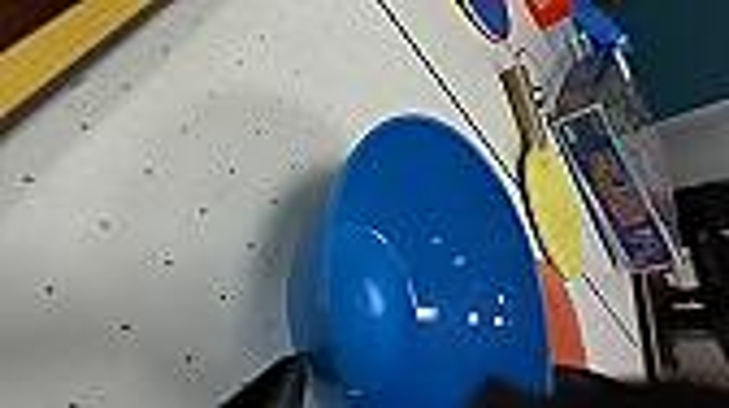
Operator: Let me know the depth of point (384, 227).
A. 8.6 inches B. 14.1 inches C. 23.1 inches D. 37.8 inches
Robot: A. 8.6 inches
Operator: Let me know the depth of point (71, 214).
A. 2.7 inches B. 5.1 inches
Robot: B. 5.1 inches
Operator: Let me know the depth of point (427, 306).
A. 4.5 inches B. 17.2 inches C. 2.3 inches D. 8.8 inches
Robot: D. 8.8 inches
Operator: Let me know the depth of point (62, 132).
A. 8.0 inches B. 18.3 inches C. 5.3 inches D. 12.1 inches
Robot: C. 5.3 inches
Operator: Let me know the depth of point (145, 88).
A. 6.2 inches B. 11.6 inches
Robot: A. 6.2 inches
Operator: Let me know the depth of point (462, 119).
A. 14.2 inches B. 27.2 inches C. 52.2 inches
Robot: A. 14.2 inches
